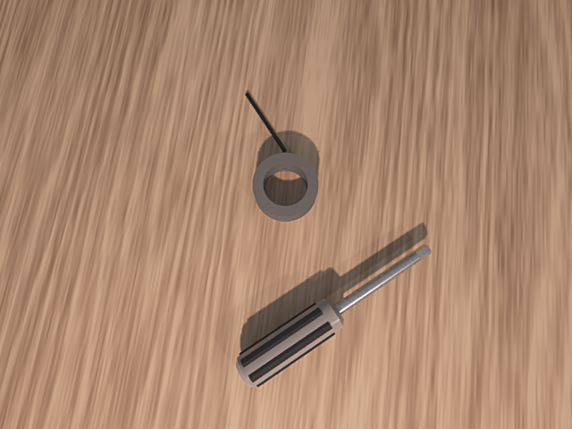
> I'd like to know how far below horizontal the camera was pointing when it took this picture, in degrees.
79
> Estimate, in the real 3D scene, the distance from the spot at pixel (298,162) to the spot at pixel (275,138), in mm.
34
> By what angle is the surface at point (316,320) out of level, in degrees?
7
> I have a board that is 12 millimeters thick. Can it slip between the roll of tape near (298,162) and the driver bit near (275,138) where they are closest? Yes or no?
no
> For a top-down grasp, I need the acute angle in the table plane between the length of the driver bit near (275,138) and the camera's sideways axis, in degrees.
58
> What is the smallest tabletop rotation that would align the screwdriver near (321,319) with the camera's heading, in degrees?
58
